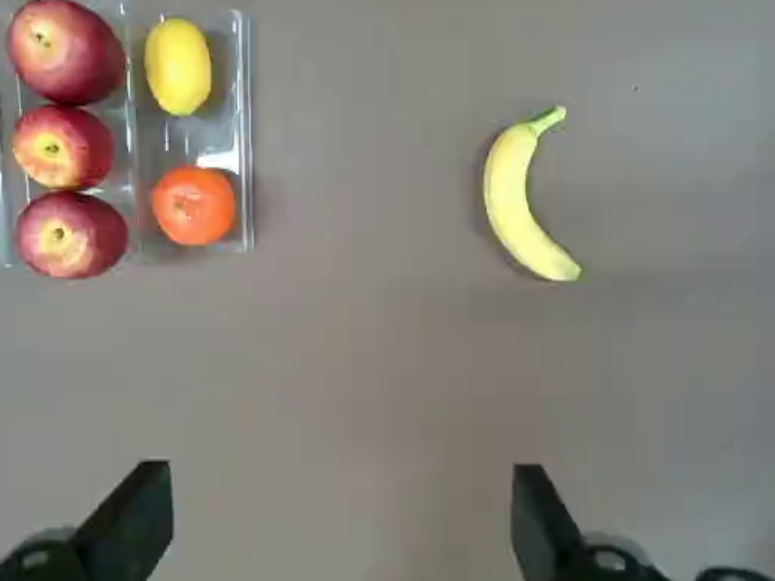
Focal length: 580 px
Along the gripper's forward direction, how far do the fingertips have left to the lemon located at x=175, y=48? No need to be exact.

About 36 cm along the axis.

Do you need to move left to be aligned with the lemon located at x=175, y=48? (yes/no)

yes

